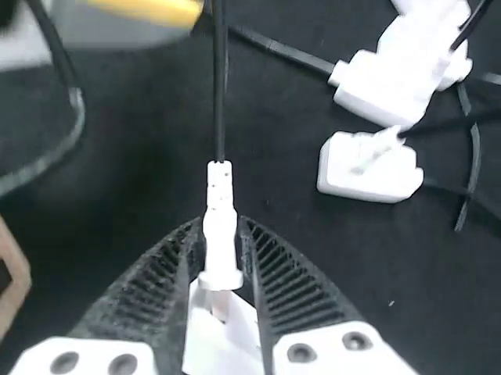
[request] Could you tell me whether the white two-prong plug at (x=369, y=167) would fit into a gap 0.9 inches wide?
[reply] Nope
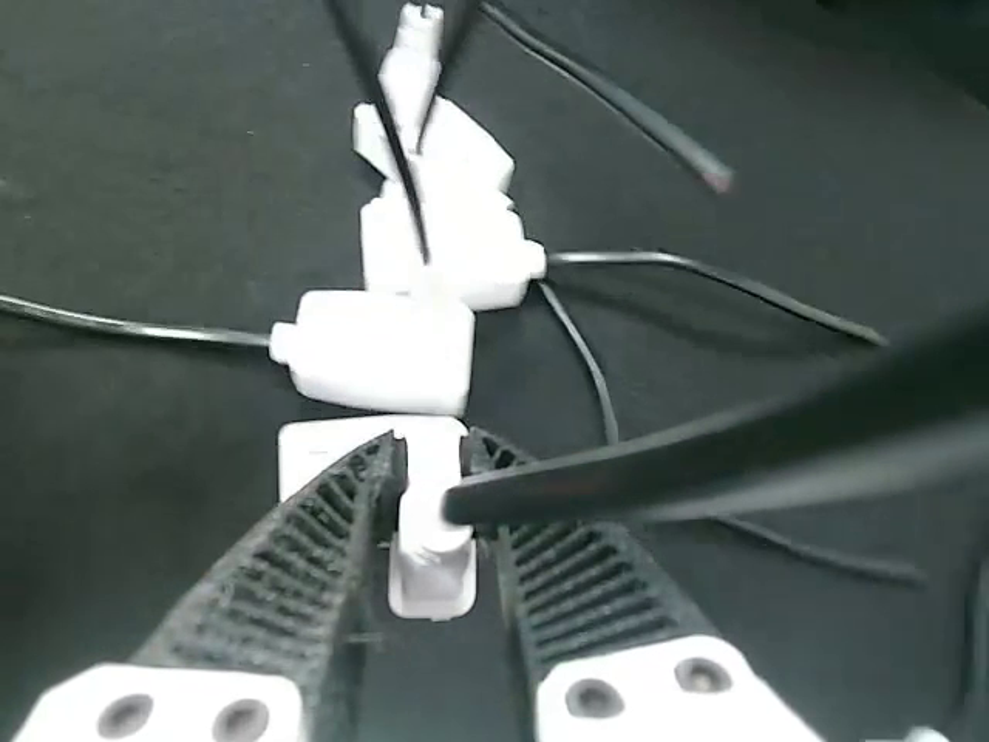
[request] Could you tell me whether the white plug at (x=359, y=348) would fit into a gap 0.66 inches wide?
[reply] Nope
